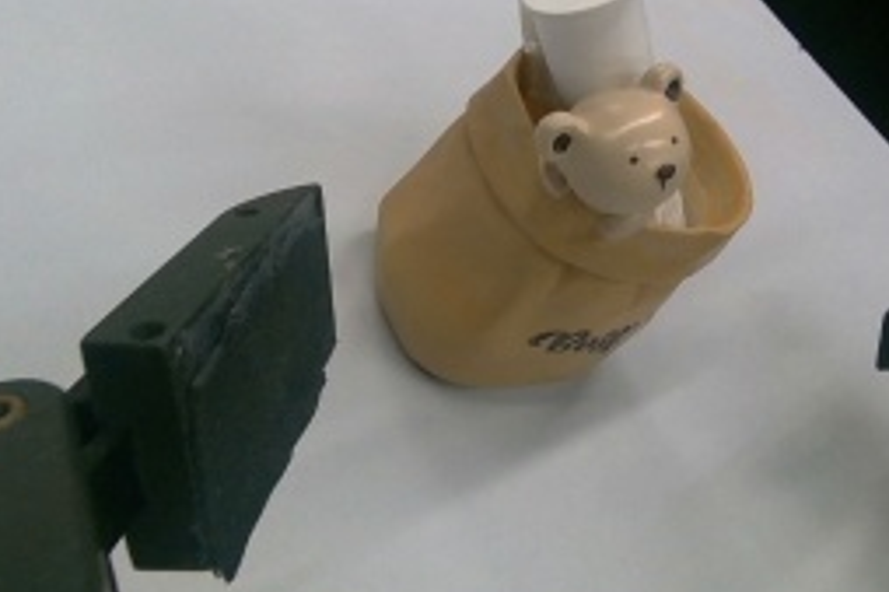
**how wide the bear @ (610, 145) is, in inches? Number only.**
1.2

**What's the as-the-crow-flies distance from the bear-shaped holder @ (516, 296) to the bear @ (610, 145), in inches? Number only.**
2.1

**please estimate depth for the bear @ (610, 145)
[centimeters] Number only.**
15.0

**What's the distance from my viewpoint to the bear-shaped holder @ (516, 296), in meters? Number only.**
0.185

